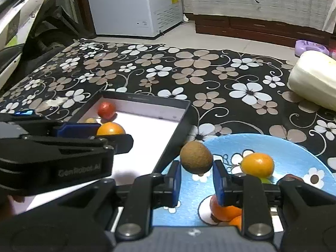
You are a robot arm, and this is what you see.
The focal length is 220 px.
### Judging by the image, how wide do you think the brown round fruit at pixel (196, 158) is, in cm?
about 2.4cm

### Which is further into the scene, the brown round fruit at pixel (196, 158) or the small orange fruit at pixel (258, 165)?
the small orange fruit

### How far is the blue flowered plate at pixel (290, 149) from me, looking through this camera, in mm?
about 248mm

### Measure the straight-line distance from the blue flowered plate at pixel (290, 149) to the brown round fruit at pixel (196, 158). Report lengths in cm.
about 15.4cm

